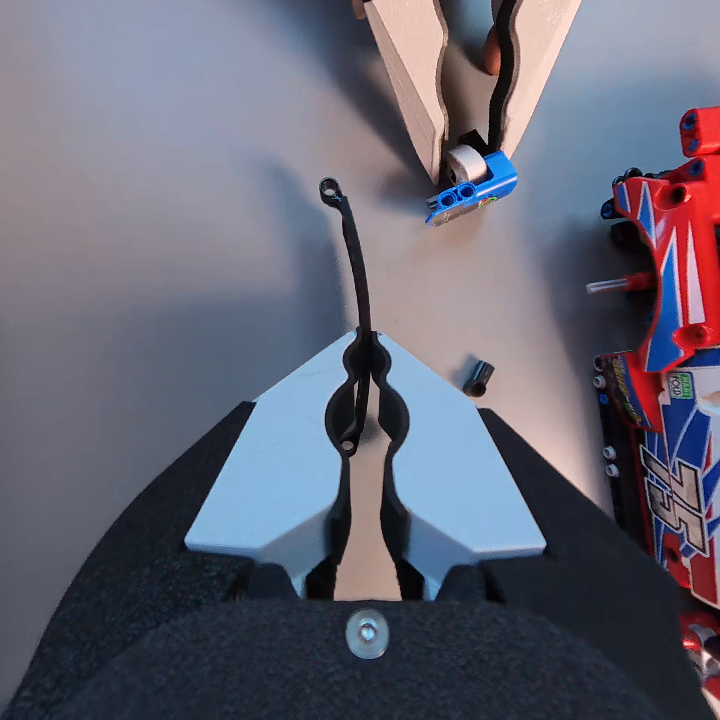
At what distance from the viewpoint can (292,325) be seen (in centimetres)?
16.4

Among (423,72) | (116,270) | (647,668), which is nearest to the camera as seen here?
(647,668)

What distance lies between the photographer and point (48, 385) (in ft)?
0.519

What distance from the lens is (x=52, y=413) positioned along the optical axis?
6.22 inches

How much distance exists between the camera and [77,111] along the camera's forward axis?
16.1cm

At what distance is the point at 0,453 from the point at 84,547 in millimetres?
51

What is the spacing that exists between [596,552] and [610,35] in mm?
225

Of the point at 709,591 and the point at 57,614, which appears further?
the point at 709,591

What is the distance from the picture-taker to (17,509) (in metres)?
0.156

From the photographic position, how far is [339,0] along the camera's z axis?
16.7 cm

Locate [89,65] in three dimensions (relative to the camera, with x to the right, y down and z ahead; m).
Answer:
(-0.110, -0.120, 0.161)

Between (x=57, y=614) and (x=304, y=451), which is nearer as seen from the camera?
(x=57, y=614)

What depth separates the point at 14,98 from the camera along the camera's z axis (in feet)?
0.524

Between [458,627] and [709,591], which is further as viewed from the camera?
[709,591]

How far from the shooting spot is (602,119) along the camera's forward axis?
0.563ft

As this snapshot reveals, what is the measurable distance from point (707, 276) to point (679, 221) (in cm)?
2.1

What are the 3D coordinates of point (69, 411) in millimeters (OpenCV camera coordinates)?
(-119, 22, 158)

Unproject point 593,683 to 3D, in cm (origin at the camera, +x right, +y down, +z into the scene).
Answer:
(2.8, 3.9, 4.3)

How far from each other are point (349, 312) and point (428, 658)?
0.133 metres

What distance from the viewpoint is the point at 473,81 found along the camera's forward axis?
0.169 meters

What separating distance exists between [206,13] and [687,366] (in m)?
0.237

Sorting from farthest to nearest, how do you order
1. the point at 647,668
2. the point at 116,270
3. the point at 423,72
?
the point at 116,270
the point at 423,72
the point at 647,668

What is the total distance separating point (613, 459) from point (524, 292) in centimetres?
8.5
